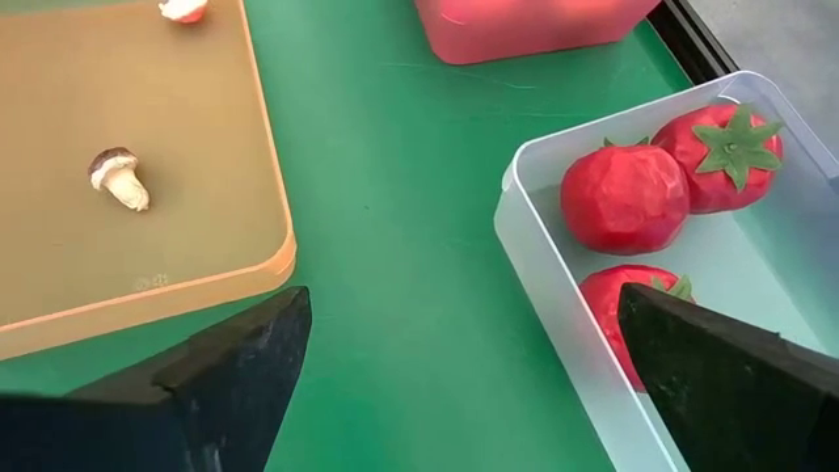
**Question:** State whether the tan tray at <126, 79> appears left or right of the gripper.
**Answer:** Left.

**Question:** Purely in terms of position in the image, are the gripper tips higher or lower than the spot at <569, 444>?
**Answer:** Higher.

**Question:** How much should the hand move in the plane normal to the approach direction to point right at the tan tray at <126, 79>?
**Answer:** Left 21 centimetres, then up 5 centimetres.

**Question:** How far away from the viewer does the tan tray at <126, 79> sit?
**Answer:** 28 centimetres.

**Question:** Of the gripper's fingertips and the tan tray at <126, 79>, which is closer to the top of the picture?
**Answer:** The tan tray at <126, 79>.

